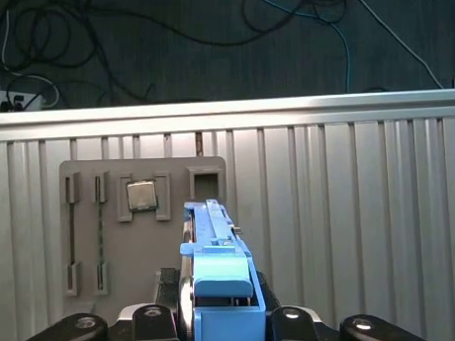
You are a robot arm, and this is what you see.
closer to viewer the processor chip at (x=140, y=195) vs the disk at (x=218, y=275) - the disk
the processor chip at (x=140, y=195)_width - 34 mm
